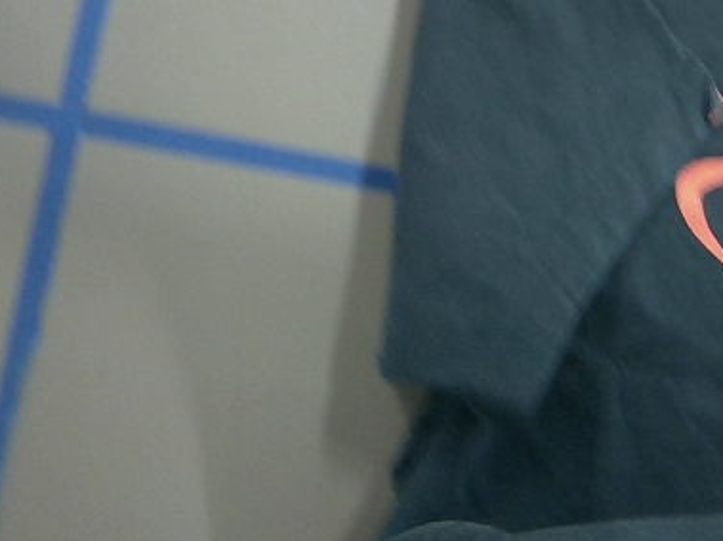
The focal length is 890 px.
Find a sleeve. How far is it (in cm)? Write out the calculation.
Position in the image: (556, 105)
Edges: (411, 82), (709, 128)
Span in the image = √((709 - 411)² + (128 - 82)²) = 302 px
True span ≈ 13.1 cm
Depth = focal length × true span / span in the image = 890 × 13.1 / 302 = 38.6 cm
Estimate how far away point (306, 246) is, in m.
0.332
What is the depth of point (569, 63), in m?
0.363
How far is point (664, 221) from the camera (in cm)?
36.7
